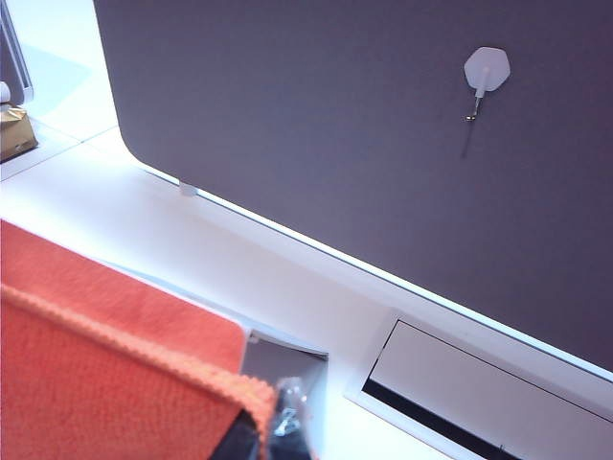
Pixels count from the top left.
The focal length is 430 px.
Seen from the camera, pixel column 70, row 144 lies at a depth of 25.4 inches.
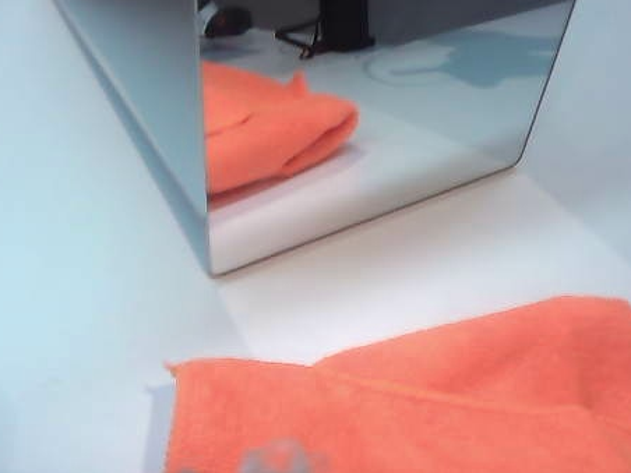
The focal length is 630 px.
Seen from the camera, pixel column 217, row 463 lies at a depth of 7.1 inches.
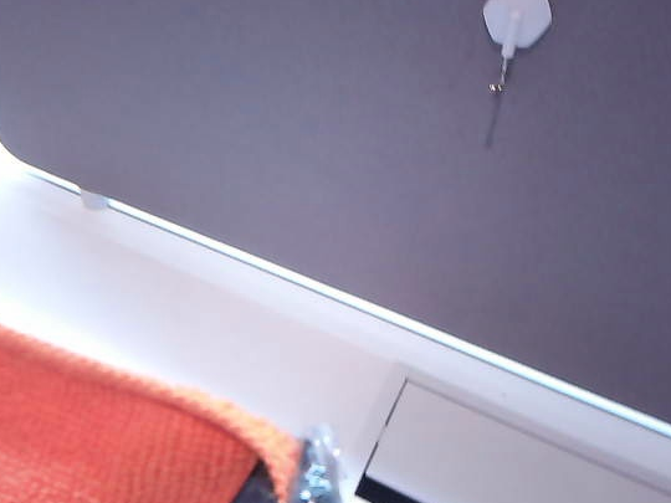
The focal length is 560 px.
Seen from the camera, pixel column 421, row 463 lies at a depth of 14.3 inches.
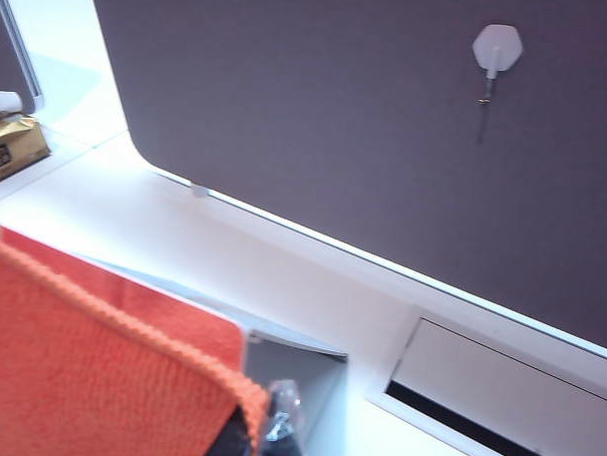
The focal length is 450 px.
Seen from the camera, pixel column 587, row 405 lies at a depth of 15.0 inches.
